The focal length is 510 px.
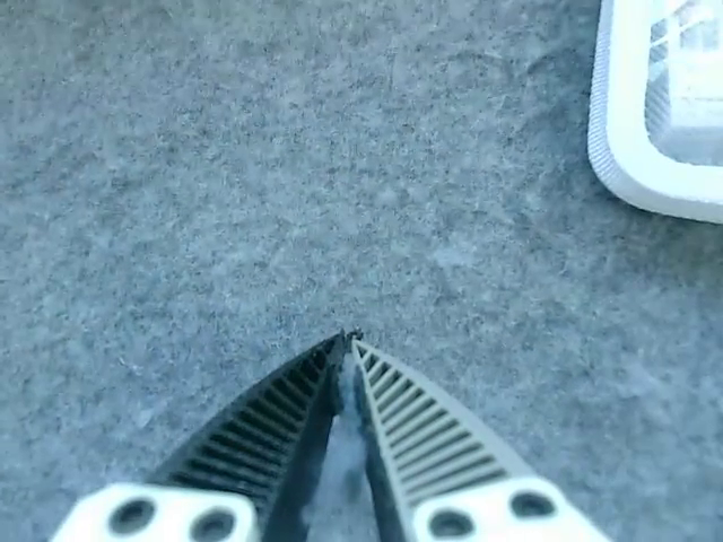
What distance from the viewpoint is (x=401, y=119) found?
176mm

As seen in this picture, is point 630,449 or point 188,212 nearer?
point 630,449

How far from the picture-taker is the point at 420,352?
0.497 feet

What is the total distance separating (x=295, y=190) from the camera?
174 mm

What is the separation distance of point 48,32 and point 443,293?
0.673 ft

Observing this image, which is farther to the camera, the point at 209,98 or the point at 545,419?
the point at 209,98

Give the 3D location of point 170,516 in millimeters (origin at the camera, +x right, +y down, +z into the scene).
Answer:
(-27, 36, 74)

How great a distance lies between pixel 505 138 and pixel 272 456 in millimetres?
123

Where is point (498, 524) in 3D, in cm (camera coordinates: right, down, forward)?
(2.0, 3.6, 7.3)

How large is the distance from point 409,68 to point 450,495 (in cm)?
14.7

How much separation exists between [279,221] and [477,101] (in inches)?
3.05

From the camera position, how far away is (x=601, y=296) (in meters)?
0.15

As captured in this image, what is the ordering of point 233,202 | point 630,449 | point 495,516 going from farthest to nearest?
1. point 233,202
2. point 630,449
3. point 495,516

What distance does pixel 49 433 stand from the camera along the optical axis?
165 millimetres

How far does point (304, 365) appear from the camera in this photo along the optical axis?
0.12 m

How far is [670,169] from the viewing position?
0.481 ft

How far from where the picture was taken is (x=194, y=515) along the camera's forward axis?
0.241 feet

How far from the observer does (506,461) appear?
8.5 centimetres

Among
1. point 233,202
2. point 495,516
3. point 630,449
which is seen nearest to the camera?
point 495,516

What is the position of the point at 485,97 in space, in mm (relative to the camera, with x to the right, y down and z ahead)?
(43, -57, 172)

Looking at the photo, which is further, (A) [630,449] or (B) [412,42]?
(B) [412,42]

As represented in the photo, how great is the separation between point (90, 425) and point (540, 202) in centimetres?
15.7
